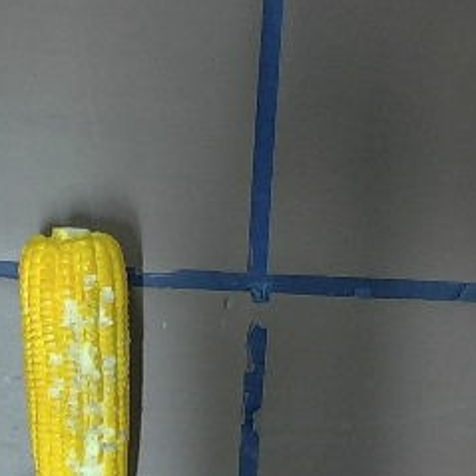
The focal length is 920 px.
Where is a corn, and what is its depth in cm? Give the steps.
Pixel: (76, 323)
Opposite edges: (29, 413), (128, 408)
Apparent span = √((128 − 29)² + (413 − 408)²) = 99 px
Actual span ≈ 4.7 cm
Depth = focal length × actual span / apparent span = 920 × 4.7 / 99 = 43.7 cm
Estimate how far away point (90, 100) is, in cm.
45.3
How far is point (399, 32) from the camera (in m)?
0.448
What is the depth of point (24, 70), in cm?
45.2
